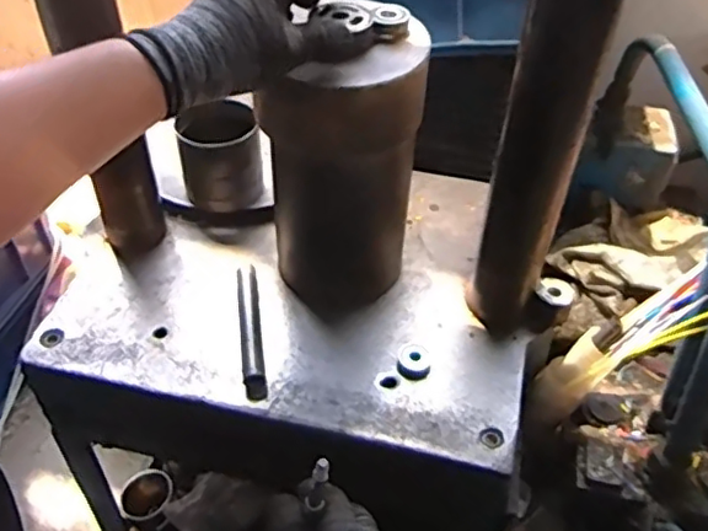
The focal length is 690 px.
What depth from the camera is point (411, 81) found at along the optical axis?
536mm

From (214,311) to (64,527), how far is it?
497 millimetres

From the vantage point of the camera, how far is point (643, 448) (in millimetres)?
665

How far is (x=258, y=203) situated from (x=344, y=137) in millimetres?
253

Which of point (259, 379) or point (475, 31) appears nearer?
point (259, 379)

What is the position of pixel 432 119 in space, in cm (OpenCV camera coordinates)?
(9.8, -18.3, 87.2)

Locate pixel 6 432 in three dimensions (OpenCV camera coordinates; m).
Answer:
(-0.524, 0.252, 1.048)

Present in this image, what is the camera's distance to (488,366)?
25.42 inches

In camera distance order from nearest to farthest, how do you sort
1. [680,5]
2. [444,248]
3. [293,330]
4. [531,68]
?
[531,68] < [293,330] < [444,248] < [680,5]

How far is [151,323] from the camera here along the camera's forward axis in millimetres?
669

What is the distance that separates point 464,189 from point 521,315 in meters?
0.224

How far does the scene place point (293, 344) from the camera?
2.165 ft

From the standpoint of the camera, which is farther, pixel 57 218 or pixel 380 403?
pixel 57 218

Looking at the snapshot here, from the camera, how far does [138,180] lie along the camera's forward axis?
686 millimetres

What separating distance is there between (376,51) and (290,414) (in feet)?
1.030

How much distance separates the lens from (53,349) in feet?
2.106

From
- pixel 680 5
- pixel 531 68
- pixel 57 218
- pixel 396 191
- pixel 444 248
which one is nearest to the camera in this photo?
pixel 531 68

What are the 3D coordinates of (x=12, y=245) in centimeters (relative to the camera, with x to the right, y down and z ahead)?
(-52.6, -3.1, 107.2)

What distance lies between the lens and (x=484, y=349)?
659 millimetres

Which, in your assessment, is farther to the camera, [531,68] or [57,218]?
[57,218]

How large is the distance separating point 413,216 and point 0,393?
0.708 meters

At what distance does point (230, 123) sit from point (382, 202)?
0.738ft

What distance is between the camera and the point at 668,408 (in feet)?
2.075
